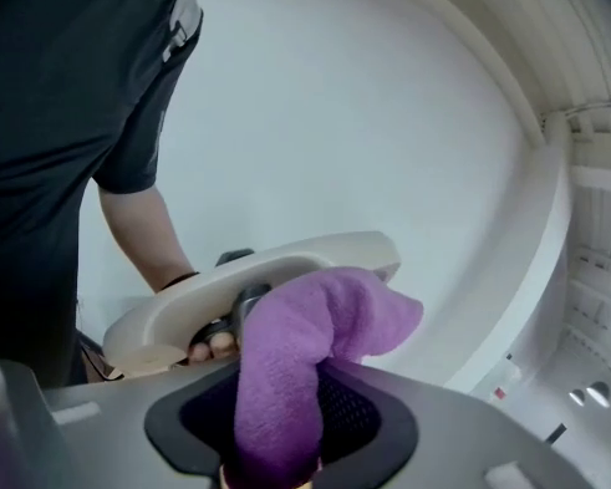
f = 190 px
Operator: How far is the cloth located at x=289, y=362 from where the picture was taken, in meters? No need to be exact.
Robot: 0.07 meters
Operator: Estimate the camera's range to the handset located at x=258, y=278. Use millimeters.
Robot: 108 millimeters
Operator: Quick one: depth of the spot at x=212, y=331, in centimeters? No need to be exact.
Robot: 12 centimeters
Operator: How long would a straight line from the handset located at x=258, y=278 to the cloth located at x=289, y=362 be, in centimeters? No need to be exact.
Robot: 5 centimeters
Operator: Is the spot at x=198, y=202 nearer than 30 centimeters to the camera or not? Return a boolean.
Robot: False
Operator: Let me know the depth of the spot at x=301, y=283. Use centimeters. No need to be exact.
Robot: 10 centimeters
